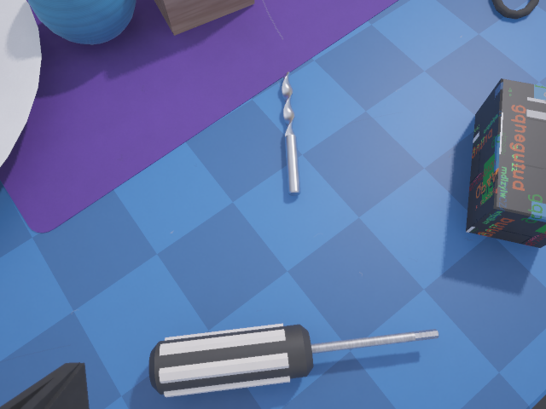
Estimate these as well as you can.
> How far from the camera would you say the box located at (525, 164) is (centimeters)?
About 18.9 centimeters from the camera.
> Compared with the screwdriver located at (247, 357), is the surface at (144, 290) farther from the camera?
Yep
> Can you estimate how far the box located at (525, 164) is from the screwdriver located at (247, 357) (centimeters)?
14.4 centimeters
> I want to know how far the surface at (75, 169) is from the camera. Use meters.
About 0.226 meters.
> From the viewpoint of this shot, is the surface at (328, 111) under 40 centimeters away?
Yep
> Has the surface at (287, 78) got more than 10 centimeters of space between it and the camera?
Yep
